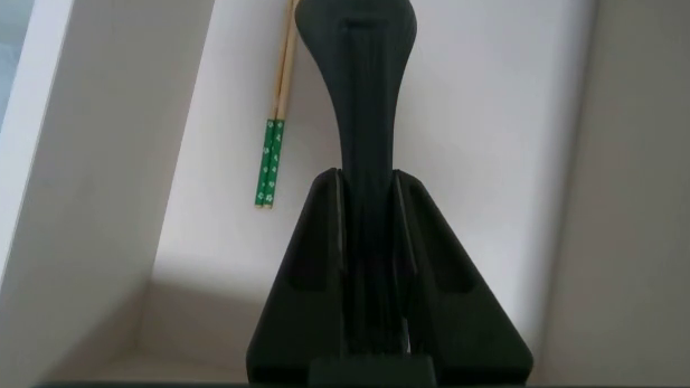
Input: What's the additional depth of the spot at pixel <236, 266> compared with the spot at pixel <47, 322>, in inches? Format: JSON
Output: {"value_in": 4.1}
Input: What's the additional depth of the spot at pixel <218, 96> compared with the spot at pixel <11, 251>, in inches? Format: JSON
Output: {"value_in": 5.2}
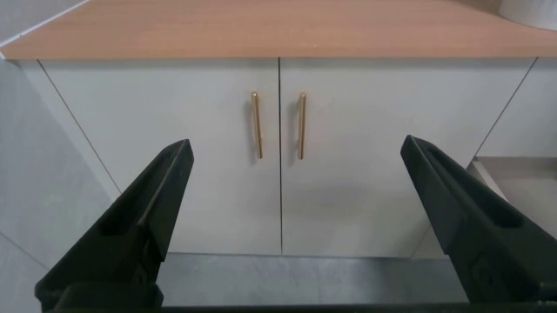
Input: What's the additional depth of the spot at pixel <281, 243> compared with the spot at pixel <217, 130>, in inches? Format: JSON
Output: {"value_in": 12.4}
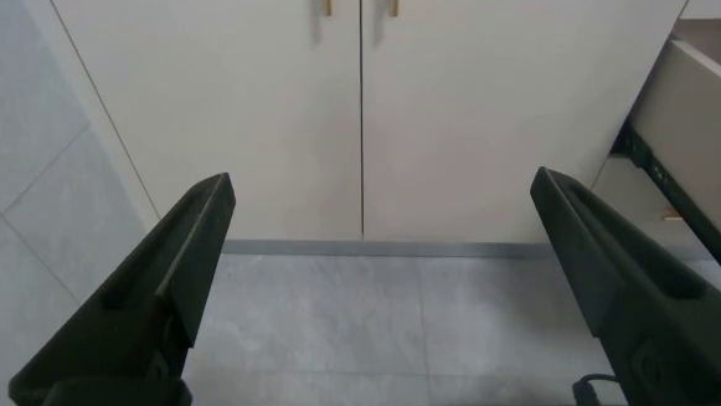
Input: What's the additional depth of the spot at pixel <621, 191> compared with the spot at pixel <470, 61>, in inches? Format: JSON
Output: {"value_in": 6.5}
